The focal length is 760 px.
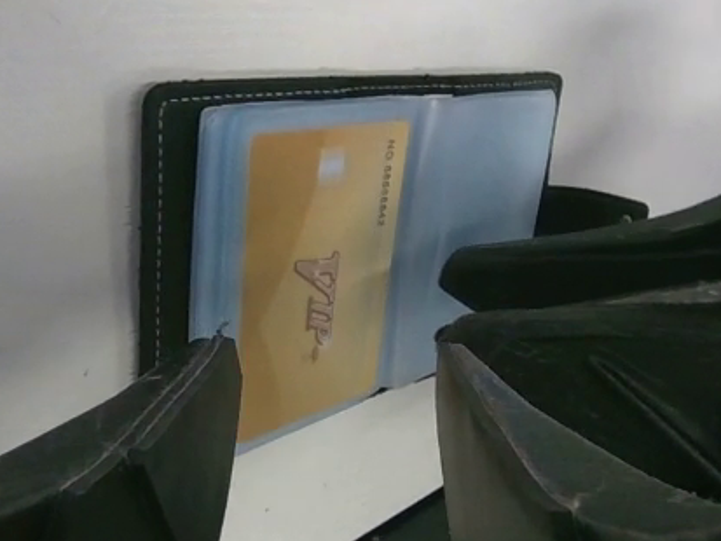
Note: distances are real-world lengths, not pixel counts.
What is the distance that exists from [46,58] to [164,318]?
64 millimetres

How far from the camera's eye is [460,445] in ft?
0.354

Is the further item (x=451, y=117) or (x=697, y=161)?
(x=697, y=161)

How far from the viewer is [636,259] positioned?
216 millimetres

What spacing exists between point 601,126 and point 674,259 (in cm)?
9.7

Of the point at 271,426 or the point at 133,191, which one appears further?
the point at 271,426

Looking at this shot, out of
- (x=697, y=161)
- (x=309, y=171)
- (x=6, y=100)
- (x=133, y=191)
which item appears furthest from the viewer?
(x=697, y=161)

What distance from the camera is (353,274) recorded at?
21.7 cm

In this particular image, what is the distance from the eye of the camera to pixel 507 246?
0.223m

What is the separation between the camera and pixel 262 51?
0.179 m

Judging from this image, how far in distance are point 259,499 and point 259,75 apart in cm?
12.9

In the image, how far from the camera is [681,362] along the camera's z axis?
0.589ft

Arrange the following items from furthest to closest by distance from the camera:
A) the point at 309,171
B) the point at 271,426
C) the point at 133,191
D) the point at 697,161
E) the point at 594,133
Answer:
the point at 697,161
the point at 594,133
the point at 271,426
the point at 309,171
the point at 133,191

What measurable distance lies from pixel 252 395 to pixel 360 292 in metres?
0.043

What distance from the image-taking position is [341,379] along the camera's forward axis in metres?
0.229

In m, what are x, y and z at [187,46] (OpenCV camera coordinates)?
(-0.038, -0.049, 0.165)

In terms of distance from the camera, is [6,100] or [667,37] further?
[667,37]

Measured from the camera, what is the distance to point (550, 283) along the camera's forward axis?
223mm

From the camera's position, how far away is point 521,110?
0.246m

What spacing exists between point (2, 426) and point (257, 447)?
7.9cm

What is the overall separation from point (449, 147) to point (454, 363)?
11.6 cm

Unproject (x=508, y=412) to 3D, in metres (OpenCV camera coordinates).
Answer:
(0.020, 0.019, 0.101)

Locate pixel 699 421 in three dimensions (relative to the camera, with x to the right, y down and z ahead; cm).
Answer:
(8.2, 3.7, 18.3)
